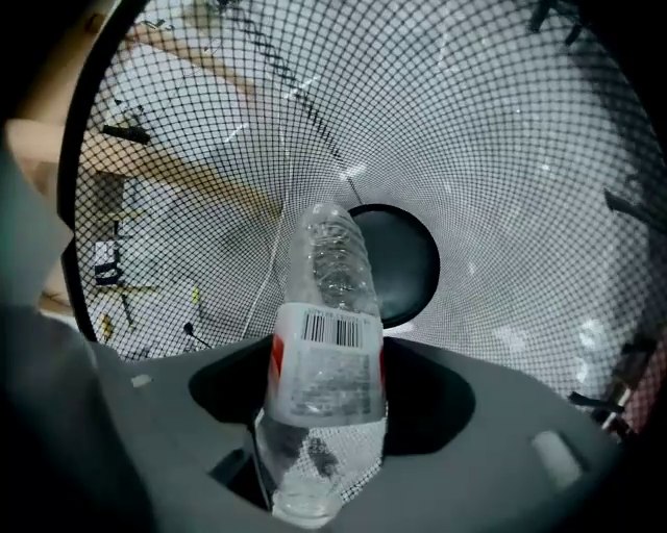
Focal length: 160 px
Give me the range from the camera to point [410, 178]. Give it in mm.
216 millimetres.
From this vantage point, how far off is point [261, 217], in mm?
300 millimetres.
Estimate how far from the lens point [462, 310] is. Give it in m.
It's 0.208 metres away.
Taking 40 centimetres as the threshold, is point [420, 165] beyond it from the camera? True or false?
false
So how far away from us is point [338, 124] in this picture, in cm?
Its depth is about 23.4 centimetres.
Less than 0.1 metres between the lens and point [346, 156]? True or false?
false
